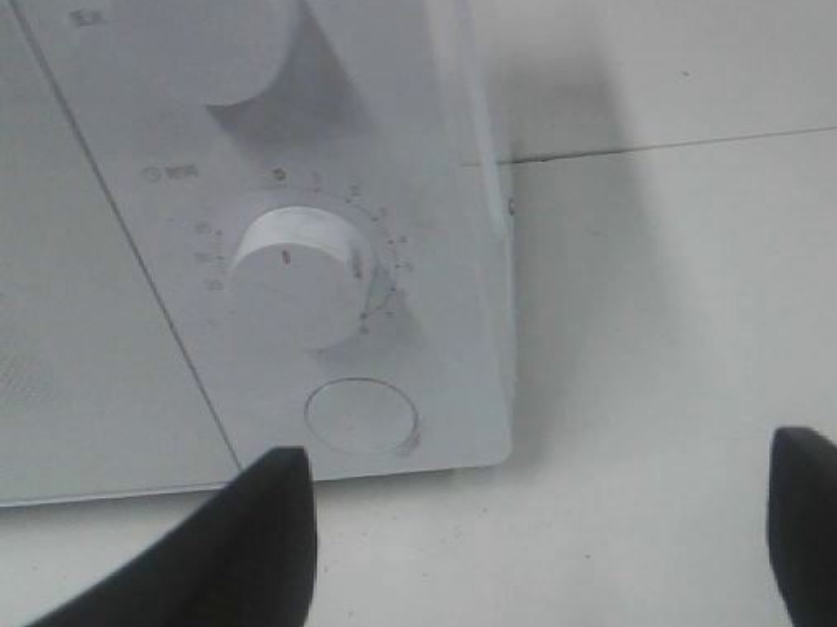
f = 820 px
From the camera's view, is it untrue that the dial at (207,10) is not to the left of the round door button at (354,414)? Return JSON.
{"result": "yes"}
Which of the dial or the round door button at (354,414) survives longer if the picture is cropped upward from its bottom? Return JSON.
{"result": "the dial"}
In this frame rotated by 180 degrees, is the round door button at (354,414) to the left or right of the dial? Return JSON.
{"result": "left"}
